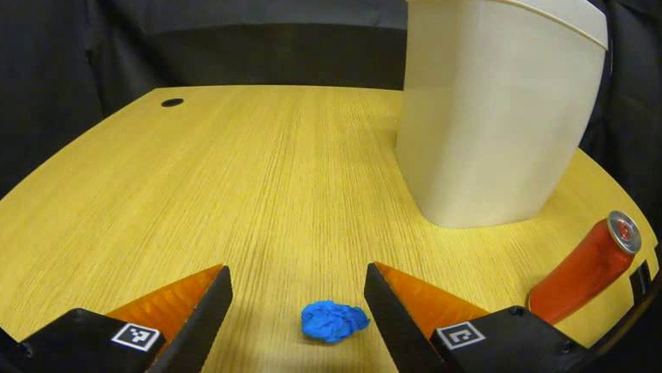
<question>Do you think the surface at 175,335 or the surface at 291,290 is closer to the camera? Reply in plain English.</question>
<answer>Looks like the surface at 175,335.</answer>
<question>The surface at 301,241 or the surface at 316,131: which one is farther away from the camera? Reply in plain English.</question>
<answer>The surface at 316,131, it's more distant.</answer>
<question>Does the camera see the surface at 481,303 from a shorter distance than the surface at 279,26?</question>
<answer>Yes</answer>
<question>Say the depth of the surface at 192,197. Use centimetres. Reply in plain English.</question>
<answer>About 26 cm from the camera.</answer>
<question>Compute the norm of the vector from the surface at 301,241 to the surface at 192,197. Use centimetres. Reply in plain English.</question>
<answer>13 cm or so.</answer>
<question>What is the Euclidean distance between the surface at 279,26 and the surface at 175,335 in centimetres? Reply in plain English.</question>
<answer>roughly 65 cm</answer>
